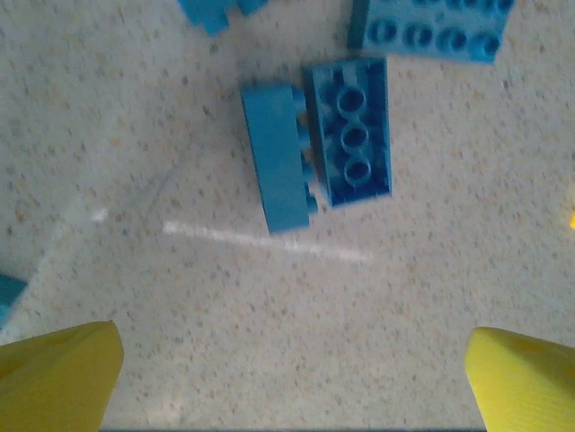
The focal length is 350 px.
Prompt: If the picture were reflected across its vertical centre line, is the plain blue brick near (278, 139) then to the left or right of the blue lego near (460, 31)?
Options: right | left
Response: right

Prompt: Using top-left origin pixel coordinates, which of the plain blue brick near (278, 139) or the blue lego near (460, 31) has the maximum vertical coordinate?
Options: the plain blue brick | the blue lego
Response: the plain blue brick

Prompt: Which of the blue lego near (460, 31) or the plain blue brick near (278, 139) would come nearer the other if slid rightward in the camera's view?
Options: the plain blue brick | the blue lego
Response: the plain blue brick

